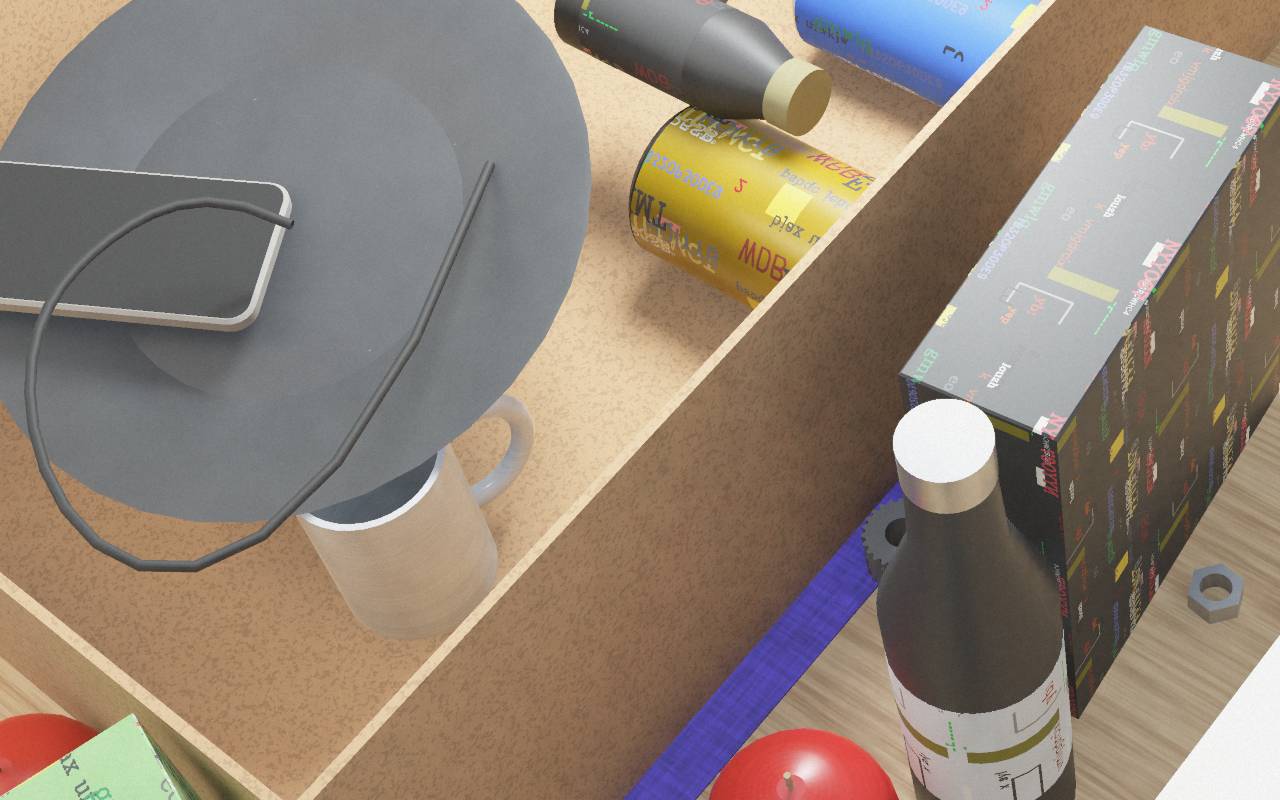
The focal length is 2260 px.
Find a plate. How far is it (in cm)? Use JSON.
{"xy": [352, 258], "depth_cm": 92.8}
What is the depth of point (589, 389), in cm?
99.4
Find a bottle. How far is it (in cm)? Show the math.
Position in the image: (972, 624)
Edges: (877, 610), (1059, 595)
Span in the image = sqrt((1059 - 877)**2 + (610 - 595)**2) = 183 px
Real span ~ 5.8 cm
Distance = focal length * real span / span in the image = 2260 * 5.8 / 183 = 71.6 cm
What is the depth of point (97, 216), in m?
0.94
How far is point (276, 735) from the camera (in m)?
0.92
